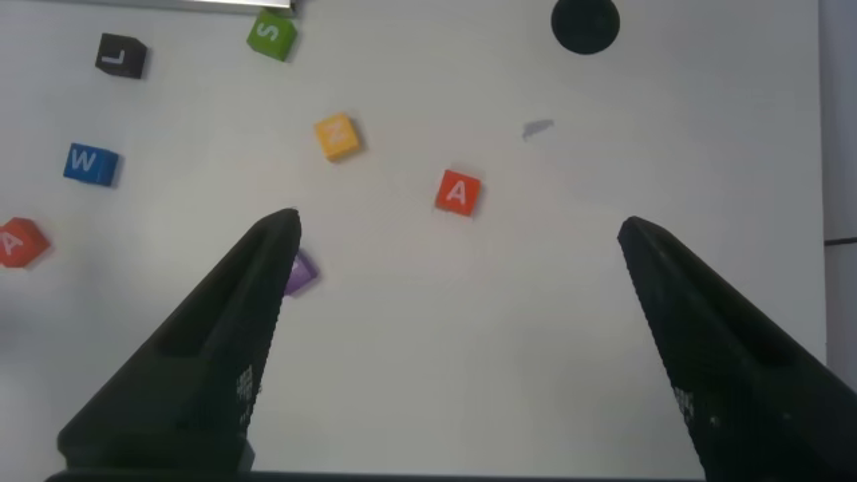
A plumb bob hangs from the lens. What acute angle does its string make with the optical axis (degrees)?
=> 5
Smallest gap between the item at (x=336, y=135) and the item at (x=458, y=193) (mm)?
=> 71
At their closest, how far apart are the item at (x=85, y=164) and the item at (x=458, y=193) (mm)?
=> 266
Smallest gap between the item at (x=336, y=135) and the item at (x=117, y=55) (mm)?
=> 160
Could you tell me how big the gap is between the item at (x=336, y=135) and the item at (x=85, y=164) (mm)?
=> 167
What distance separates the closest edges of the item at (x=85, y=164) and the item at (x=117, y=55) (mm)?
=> 63
